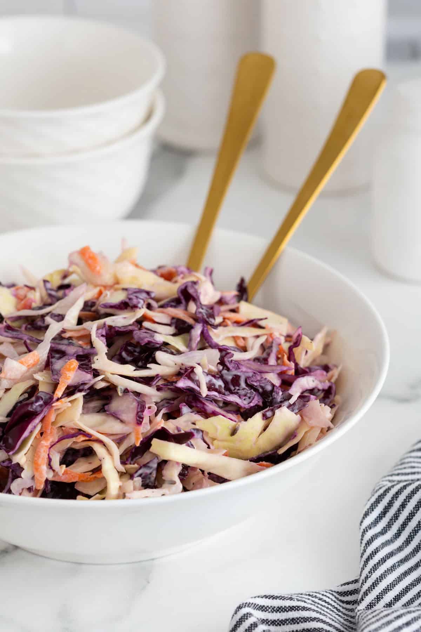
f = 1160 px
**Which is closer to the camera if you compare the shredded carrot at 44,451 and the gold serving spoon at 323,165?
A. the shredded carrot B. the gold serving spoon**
A

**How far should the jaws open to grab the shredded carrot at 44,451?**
0.2 in

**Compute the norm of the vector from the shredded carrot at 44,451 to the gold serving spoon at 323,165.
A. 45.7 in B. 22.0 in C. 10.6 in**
C

